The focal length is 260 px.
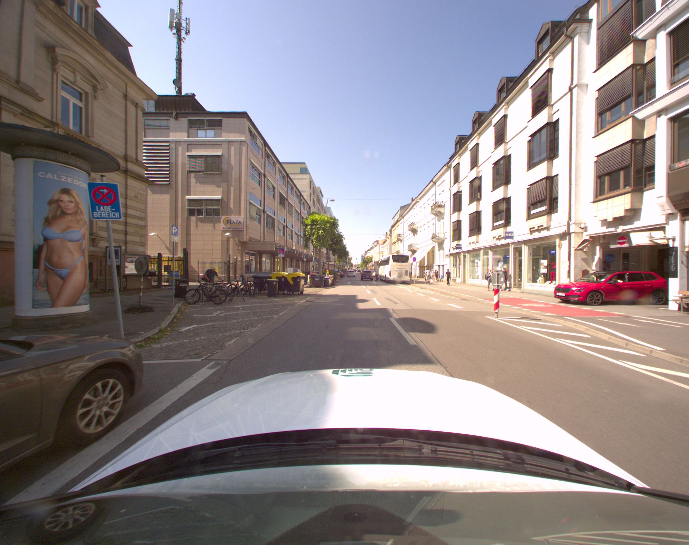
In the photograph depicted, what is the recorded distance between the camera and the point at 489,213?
2298cm

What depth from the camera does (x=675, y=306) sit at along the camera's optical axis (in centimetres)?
994

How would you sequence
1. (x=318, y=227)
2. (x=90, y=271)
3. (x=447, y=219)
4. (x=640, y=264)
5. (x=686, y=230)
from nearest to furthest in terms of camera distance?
(x=90, y=271), (x=686, y=230), (x=640, y=264), (x=318, y=227), (x=447, y=219)

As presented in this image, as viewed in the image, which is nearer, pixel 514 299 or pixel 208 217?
pixel 514 299

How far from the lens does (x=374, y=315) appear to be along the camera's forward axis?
8.51m

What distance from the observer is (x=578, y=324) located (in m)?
7.47

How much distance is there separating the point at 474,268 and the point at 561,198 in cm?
1281

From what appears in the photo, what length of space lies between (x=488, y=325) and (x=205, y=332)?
747 cm

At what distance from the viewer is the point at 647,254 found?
44.7 ft

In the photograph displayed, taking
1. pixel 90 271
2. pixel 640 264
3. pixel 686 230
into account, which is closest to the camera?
pixel 90 271

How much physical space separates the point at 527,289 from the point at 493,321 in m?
12.3

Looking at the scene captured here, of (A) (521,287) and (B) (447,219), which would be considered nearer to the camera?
(A) (521,287)

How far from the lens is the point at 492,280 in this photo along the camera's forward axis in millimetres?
19856

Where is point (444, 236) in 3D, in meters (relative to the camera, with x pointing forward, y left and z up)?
(33.90, -12.56, 4.49)

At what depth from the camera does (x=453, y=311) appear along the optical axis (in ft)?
30.9

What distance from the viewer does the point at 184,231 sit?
86.0ft

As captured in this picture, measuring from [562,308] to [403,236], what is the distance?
51.7 meters

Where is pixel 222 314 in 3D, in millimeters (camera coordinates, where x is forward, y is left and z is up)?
(9136, 4490, -1526)

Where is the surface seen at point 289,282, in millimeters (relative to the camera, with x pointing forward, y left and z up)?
(16731, 3861, -746)

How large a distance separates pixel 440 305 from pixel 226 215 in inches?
897

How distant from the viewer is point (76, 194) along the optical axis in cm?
642

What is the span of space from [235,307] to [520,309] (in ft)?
39.0

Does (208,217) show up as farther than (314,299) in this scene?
Yes
